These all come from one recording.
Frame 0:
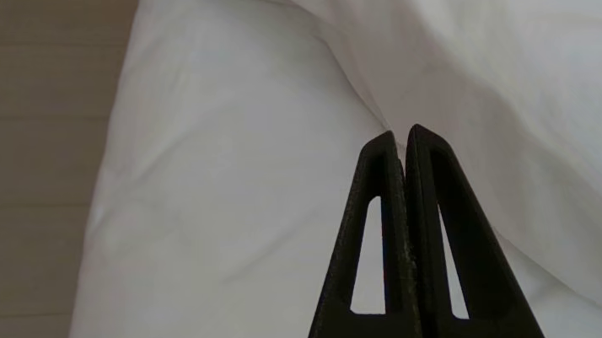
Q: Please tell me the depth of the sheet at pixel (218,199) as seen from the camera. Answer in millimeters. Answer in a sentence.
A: From the viewpoint of this photo, the sheet at pixel (218,199) is 355 mm away.
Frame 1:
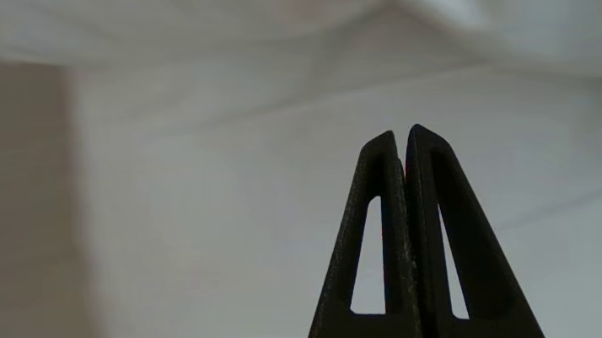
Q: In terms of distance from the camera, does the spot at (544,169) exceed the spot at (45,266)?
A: Nope
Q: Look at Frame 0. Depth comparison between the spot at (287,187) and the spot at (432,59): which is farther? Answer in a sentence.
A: Between the spot at (287,187) and the spot at (432,59), the one lying at greater depth is the spot at (287,187).
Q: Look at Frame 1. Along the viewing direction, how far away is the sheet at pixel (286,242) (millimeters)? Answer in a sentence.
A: In camera coordinates, the sheet at pixel (286,242) has a depth of 223 mm.
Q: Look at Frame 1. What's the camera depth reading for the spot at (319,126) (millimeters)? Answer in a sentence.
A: The camera's distance to the spot at (319,126) comes out to 234 mm.
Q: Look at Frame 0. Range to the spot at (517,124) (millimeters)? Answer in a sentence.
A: The estimated depth of the spot at (517,124) from the camera is 262 mm.
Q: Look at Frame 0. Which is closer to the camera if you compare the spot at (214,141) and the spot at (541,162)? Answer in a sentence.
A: When the spot at (214,141) and the spot at (541,162) are compared by distance to the camera, the closer is the spot at (541,162).
